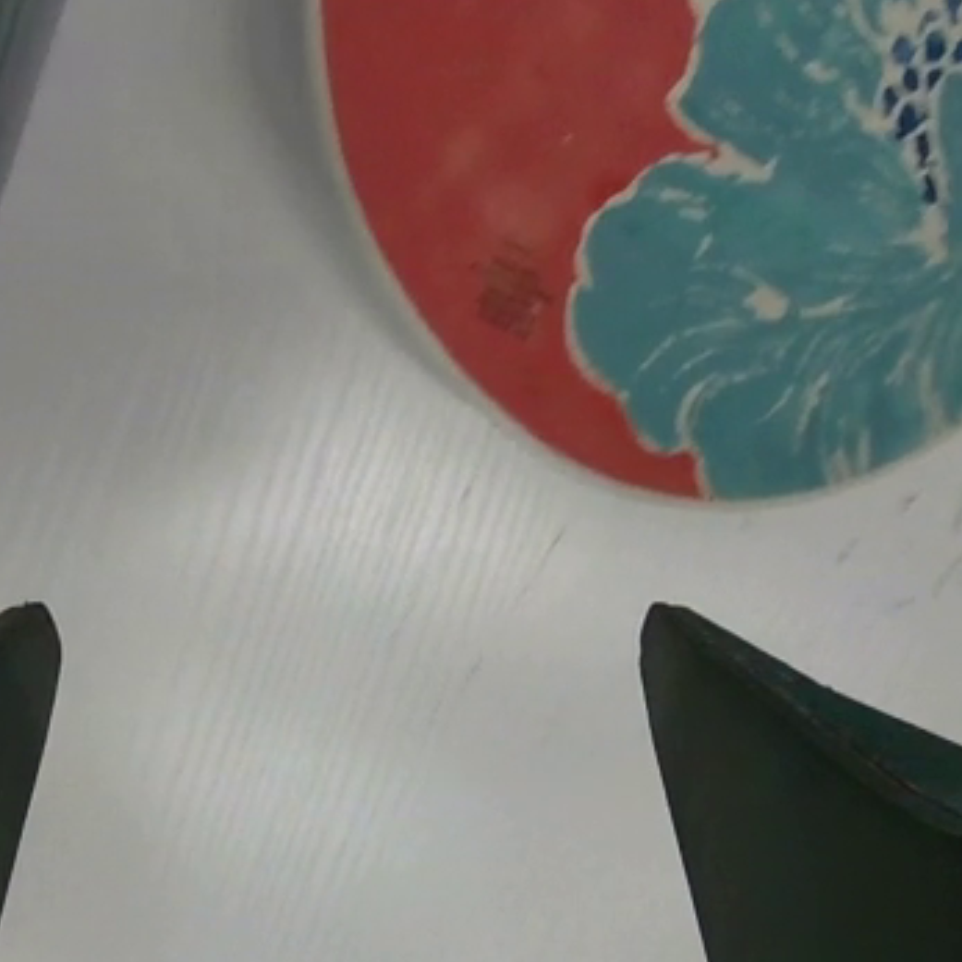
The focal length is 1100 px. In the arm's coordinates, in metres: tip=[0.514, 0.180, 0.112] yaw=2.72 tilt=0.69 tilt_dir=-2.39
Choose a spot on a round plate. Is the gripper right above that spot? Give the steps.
Round plate: at (741, 123)
Spot straight below the gripper: (183, 482)
Offset right in the image ~ 0.124 m
Offset up in the image ~ 0.076 m
Image right, in the arm's axes = (cos(yaw), sin(yaw)) = (cos(2.72), sin(2.72)) = (-0.912, 0.409)
Image up, in the arm's axes = (-sin(yaw), cos(yaw)) = (-0.409, -0.912)
Move = offset right * image right + offset up * image up = 0.124 * (-0.912, 0.409) + 0.076 * (-0.409, -0.912) = (-0.144, -0.019) m
Goal = tip + move = (0.514, 0.180) + (-0.144, -0.019) = (0.370, 0.161) m
Distance to move = sqrt((-0.144)**2 + (-0.019)**2) = 0.145 m
Lined up (within 0.02 m)? 0.145 >= 0.02, so no
